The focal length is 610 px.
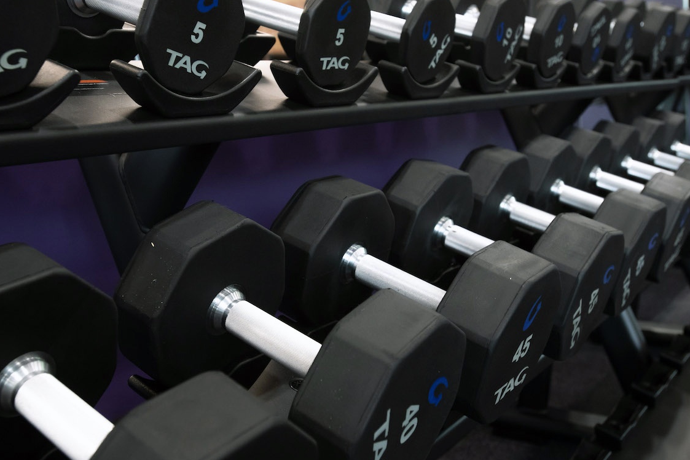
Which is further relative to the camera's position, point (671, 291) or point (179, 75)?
point (671, 291)

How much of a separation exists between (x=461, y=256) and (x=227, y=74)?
523 millimetres

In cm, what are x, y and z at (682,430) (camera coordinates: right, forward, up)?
(55, 105, -33)

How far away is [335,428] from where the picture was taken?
0.47 m

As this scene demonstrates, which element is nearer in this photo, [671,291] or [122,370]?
[122,370]

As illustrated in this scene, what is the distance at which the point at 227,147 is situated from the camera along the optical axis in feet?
2.92

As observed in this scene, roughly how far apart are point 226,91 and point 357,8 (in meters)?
0.21

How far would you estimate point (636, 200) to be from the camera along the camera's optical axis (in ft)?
3.19

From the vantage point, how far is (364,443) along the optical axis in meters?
0.47

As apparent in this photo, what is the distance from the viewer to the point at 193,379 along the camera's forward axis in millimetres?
414

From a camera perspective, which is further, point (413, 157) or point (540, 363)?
point (413, 157)

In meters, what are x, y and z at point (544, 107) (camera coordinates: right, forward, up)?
(0.47, 1.47, 0.29)

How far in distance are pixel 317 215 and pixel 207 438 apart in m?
0.41

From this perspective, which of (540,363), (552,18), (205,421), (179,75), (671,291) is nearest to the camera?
(205,421)

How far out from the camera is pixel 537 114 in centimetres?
146

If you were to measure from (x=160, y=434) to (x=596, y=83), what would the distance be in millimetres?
1322

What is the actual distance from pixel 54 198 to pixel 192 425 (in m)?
0.44

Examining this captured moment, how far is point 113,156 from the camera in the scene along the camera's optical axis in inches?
27.0

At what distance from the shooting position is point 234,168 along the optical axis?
902 millimetres

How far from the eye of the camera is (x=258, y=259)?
2.08 feet

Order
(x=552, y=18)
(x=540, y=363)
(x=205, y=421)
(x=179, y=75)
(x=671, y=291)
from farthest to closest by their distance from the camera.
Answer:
(x=671, y=291)
(x=552, y=18)
(x=540, y=363)
(x=179, y=75)
(x=205, y=421)

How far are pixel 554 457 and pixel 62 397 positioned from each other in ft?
3.93

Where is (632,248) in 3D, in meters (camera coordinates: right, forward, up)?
(0.42, 0.93, -0.03)
